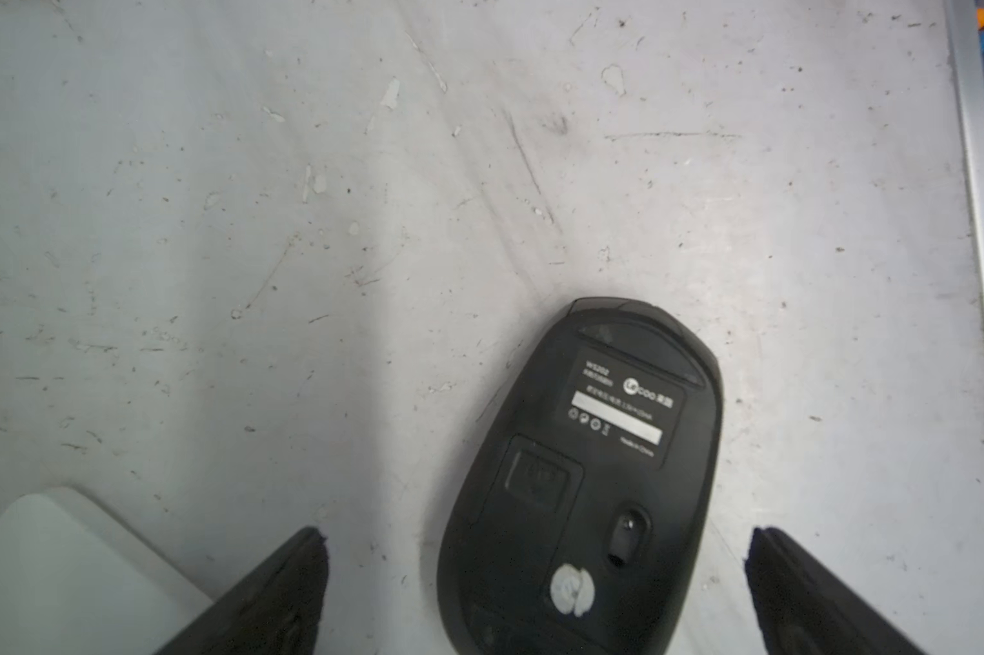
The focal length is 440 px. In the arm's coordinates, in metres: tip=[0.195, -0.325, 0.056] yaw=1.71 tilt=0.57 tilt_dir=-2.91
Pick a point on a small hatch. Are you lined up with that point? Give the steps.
Small hatch: pixel (537, 478)
Where the gripper would land: (549, 530)
Offset right in the image: about -0.004 m
Offset up in the image: about 0.011 m
Image right, in the arm's axes = (cos(yaw), sin(yaw)) = (cos(1.71), sin(1.71)) = (-0.139, 0.990)
Image up, in the arm's axes = (-sin(yaw), cos(yaw)) = (-0.990, -0.139)
Move = offset right * image right + offset up * image up = -0.004 * (-0.139, 0.990) + 0.011 * (-0.990, -0.139) = (-0.010, -0.005) m
New position = tip + move = (0.195, -0.325) + (-0.010, -0.005) = (0.185, -0.330) m
Length of the move = sqrt((-0.010)^2 + (-0.005)^2) = 0.011 m
Lined up (within 0.02 m)? 0.011 < 0.02, so yes
